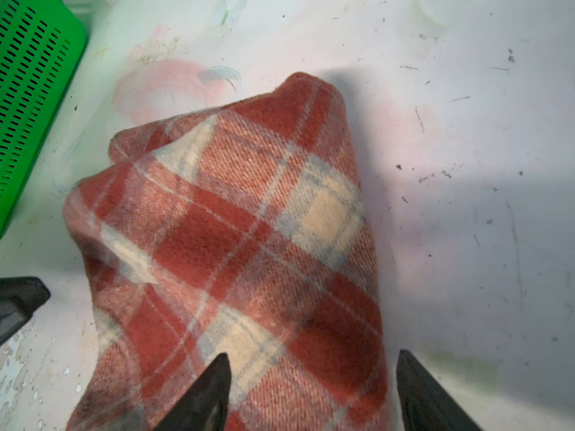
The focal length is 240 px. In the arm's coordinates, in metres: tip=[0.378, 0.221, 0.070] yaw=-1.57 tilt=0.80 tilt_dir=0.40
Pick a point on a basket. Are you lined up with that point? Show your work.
Basket: at (22, 39)
Where the gripper would land if lowered straight down: (323, 351)
Error right in the picture ≈ -0.331 m
Error up in the picture ≈ 0.281 m
Picture right, in the arm's axes = (cos(yaw), sin(yaw)) = (cos(-1.57), sin(-1.57)) = (0.001, -1.000)
Picture up, in the arm's axes = (-sin(yaw), cos(yaw)) = (1.000, 0.001)
Move = error right × picture right + error up × picture up = -0.331 × (0.001, -1.000) + 0.281 × (1.000, 0.001) = (0.281, 0.331) m
Target = tip + move = (0.378, 0.221) + (0.281, 0.331) = (0.659, 0.552) m
Distance to move = √(0.281² + 0.331²) = 0.434 m
Lined up (within 0.02 m)? 0.434 ≥ 0.02, so no
